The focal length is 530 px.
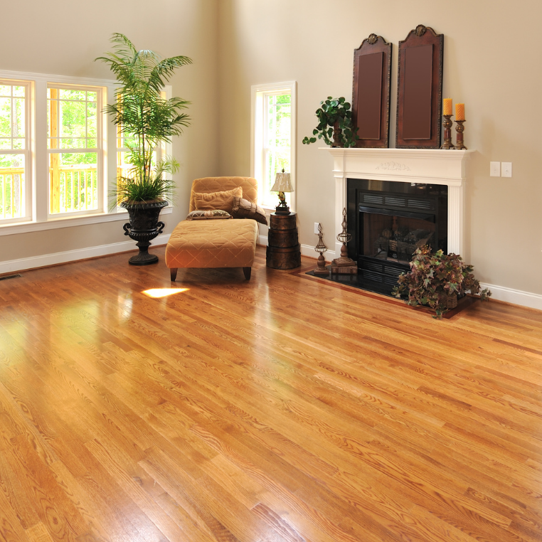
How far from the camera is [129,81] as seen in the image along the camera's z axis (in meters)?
6.40

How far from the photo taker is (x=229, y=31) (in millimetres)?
7410

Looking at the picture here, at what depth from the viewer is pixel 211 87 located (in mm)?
7611

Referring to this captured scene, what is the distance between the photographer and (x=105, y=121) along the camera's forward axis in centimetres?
668

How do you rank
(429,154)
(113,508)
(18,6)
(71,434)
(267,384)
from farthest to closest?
(18,6), (429,154), (267,384), (71,434), (113,508)

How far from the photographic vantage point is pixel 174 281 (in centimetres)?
555

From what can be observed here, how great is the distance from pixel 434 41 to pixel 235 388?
3744 millimetres

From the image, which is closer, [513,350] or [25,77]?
[513,350]

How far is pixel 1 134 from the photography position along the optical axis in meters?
5.93

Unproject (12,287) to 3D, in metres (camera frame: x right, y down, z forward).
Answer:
(-2.61, 0.17, 5.47)

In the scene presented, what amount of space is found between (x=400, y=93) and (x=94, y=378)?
3.83 meters

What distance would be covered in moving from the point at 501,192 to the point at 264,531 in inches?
147

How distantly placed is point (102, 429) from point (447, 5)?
14.9 feet

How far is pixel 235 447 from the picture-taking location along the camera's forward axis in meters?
2.48

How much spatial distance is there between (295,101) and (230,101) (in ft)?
4.59

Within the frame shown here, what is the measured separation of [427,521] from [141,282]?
424 cm

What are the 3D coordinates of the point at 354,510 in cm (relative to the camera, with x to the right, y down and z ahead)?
(33, 95, 202)

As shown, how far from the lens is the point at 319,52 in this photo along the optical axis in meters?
6.07

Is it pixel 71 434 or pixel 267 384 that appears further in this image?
pixel 267 384

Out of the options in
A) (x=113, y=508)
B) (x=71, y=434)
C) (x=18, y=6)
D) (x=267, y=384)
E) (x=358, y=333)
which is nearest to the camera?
(x=113, y=508)

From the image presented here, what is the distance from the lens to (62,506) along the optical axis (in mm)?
2093

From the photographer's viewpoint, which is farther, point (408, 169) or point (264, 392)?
point (408, 169)

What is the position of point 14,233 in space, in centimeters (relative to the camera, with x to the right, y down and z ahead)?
(-284, -41, 605)
